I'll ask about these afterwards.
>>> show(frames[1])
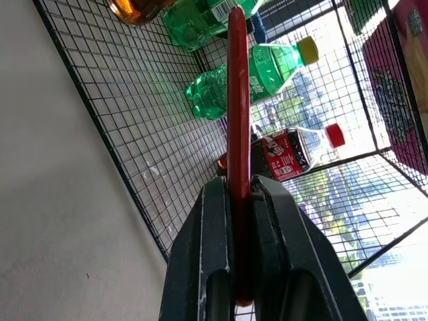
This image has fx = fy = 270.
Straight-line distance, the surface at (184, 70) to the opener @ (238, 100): eleven inches.
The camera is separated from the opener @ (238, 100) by three inches.
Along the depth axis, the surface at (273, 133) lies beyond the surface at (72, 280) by eight inches.
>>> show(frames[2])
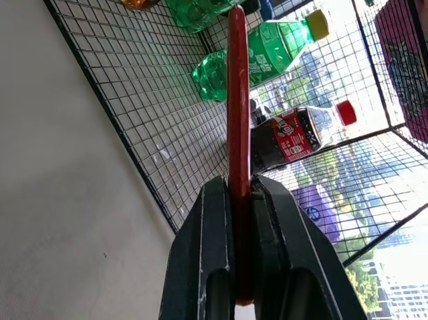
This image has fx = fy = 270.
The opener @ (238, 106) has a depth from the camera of three inches.
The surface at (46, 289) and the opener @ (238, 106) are four inches apart.
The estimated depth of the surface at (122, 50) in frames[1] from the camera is nine inches.
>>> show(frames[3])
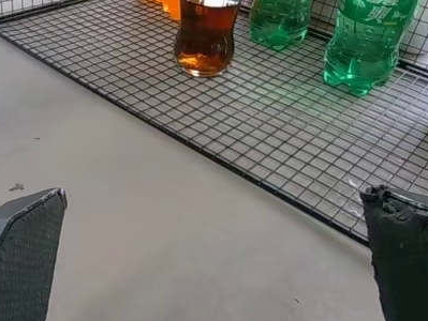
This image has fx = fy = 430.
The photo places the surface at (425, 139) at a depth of thirteen inches.
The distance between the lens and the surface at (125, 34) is seventeen inches.
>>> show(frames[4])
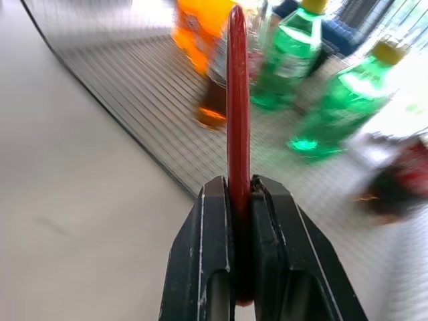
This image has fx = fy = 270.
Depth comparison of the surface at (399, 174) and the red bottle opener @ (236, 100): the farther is the surface at (399, 174).
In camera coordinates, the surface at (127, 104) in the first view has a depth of eight inches.
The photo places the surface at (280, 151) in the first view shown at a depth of twelve inches.
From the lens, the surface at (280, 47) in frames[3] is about seventeen inches away.
